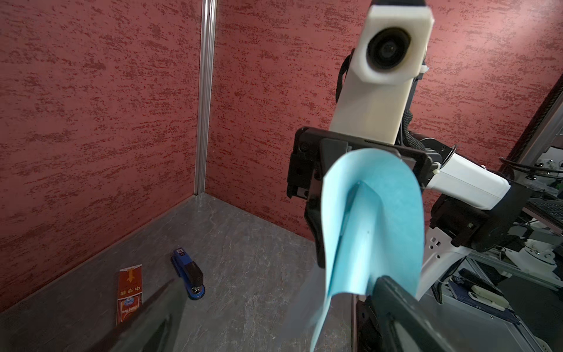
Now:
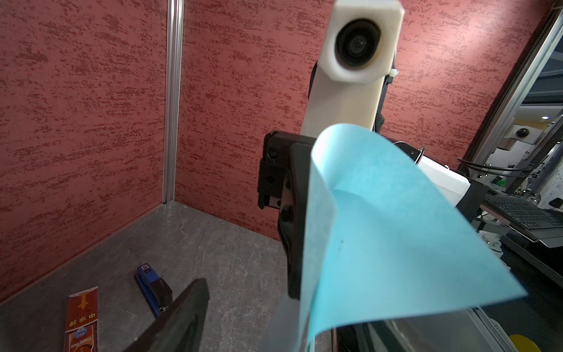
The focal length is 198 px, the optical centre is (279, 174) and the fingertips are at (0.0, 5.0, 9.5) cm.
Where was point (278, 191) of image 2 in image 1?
[307, 182]
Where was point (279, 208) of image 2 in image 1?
[306, 198]
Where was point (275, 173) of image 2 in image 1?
[305, 165]
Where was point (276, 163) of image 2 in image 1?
[306, 157]
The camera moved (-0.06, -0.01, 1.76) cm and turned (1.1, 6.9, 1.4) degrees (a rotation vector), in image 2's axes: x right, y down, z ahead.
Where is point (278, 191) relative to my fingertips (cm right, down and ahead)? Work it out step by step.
Match in image 1: (307, 182)
Lens distortion: small
With the camera's turn undone = (307, 182) rotated by (-1.1, -6.9, -1.4) degrees = (283, 185)
Disparity in y = 185 - 191 = -6 px, too small to triangulate
Depth by eye: about 15.8 cm
Right of the camera: about -0.1 cm
Down from the camera: about 1.2 cm
Offset = (right, down, depth) - fingertips = (-0.1, 1.2, 15.8) - (0.0, 5.0, 9.5) = (-0.1, -3.8, 6.3) cm
Is that point where the fingertips would close? no
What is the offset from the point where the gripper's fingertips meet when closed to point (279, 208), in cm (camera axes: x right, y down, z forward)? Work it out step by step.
Match in image 1: (306, 198)
Lens distortion: small
With the camera's turn undone = (306, 198) rotated by (-1.1, -6.9, -1.4) degrees = (283, 201)
Disparity in y = 201 - 208 = -7 px, too small to triangulate
Depth by eye: about 17.0 cm
Right of the camera: about 0.0 cm
Down from the camera: about 2.7 cm
Offset = (right, down, depth) - fingertips = (0.0, 2.7, 17.0) - (0.0, 5.0, 9.5) = (0.0, -2.3, 7.5) cm
Is that point where the fingertips would close? no
